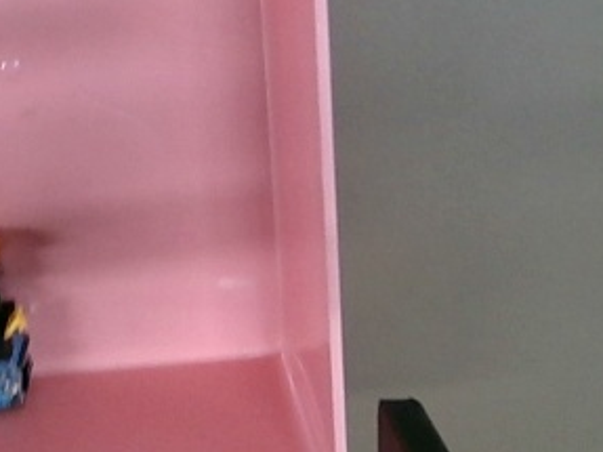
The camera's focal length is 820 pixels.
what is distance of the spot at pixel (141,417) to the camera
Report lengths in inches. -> Depth: 14.4 inches.
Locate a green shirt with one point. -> No green shirt in view, so I can't say.
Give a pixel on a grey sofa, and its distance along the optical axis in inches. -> There isn't a grey sofa in this view.
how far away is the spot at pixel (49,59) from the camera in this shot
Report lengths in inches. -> Roughly 13.1 inches.
